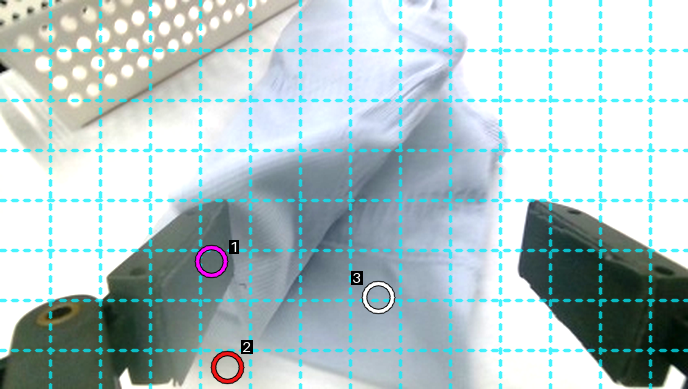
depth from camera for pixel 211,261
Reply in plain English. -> Close to 8.4 centimeters.
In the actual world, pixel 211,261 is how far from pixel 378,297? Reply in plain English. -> ~10.3 centimeters
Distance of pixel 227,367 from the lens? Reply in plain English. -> Approximately 15.9 centimeters.
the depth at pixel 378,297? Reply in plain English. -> Around 16.8 centimeters.
